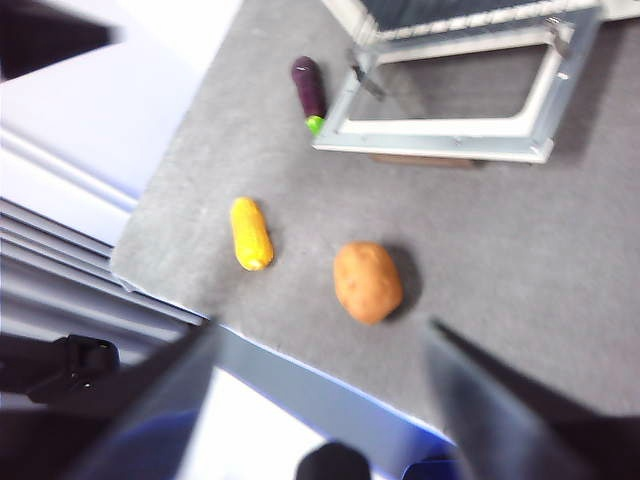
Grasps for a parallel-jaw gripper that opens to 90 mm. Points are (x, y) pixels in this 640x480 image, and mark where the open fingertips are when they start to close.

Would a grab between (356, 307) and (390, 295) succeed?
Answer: No

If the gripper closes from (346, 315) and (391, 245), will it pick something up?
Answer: Yes

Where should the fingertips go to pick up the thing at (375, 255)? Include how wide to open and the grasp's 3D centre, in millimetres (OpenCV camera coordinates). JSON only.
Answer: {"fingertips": [[346, 317], [393, 245]], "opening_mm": 88, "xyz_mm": [43, 43, 456]}

